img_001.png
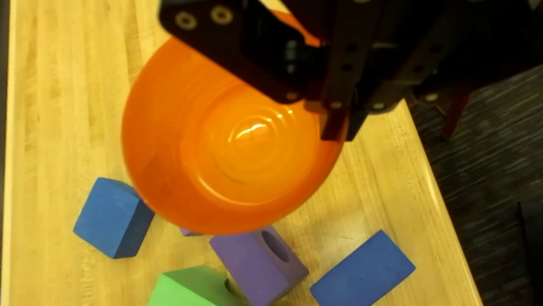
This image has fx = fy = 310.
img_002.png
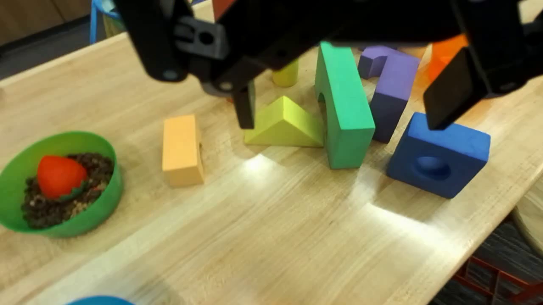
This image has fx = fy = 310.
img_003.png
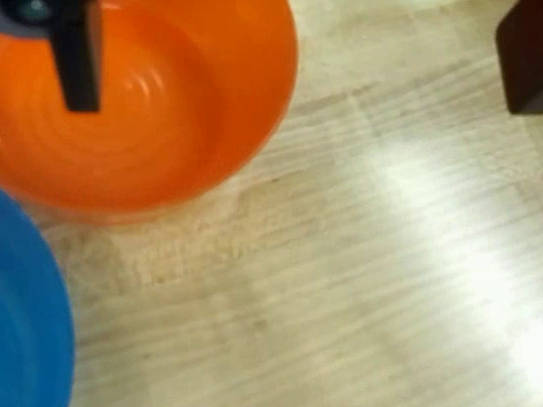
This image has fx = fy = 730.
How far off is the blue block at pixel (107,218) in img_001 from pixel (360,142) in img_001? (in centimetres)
35.3 cm
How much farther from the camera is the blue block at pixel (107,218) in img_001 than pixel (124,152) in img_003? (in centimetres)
8.4 cm
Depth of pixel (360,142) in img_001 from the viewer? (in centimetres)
39.6 cm
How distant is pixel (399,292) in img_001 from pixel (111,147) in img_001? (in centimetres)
45.4 cm
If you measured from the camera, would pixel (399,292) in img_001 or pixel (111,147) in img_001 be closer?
pixel (399,292) in img_001
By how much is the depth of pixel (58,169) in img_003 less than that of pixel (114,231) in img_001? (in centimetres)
9.0 cm
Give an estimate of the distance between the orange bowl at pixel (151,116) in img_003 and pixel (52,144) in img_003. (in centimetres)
5.0 cm
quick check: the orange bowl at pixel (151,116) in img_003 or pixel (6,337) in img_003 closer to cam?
pixel (6,337) in img_003
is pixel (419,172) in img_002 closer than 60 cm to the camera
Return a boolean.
true
